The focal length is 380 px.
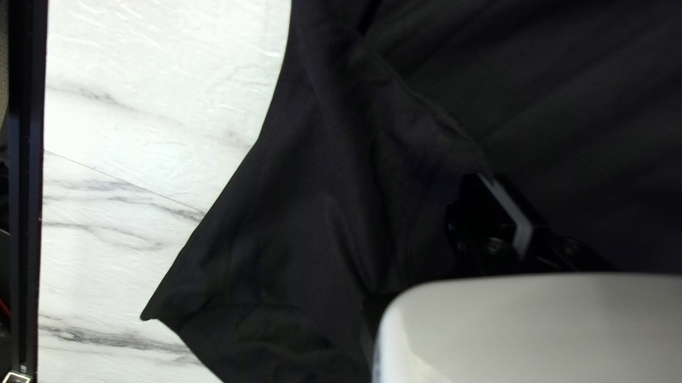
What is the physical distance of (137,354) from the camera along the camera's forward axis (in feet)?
0.982

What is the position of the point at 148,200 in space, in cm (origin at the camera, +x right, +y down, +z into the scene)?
(-11.1, 0.5, 22.5)

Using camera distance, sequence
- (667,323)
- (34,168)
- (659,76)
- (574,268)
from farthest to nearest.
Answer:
(34,168) > (659,76) > (574,268) > (667,323)

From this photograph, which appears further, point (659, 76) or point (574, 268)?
point (659, 76)

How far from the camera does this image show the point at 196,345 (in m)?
0.253

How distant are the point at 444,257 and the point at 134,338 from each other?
0.797 ft

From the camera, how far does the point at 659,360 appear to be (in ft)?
0.200

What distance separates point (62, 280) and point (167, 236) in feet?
0.319

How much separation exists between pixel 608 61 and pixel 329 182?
137 millimetres

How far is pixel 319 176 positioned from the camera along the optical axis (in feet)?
0.651

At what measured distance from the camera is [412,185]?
192mm

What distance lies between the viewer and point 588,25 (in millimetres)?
159

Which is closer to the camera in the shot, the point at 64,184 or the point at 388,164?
the point at 388,164

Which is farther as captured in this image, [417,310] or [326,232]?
[326,232]

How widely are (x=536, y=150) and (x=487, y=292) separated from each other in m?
0.135

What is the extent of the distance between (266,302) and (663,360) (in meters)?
0.206

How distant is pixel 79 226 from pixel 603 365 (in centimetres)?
27.3

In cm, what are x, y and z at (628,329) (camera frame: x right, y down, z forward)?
(5.2, 2.4, 6.6)

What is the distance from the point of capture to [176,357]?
297mm

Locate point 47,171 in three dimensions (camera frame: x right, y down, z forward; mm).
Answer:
(-168, -12, 220)

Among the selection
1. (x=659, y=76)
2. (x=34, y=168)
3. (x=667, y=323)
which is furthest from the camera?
(x=34, y=168)

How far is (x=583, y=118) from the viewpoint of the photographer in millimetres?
174

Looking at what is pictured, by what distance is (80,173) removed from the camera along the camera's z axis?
220mm
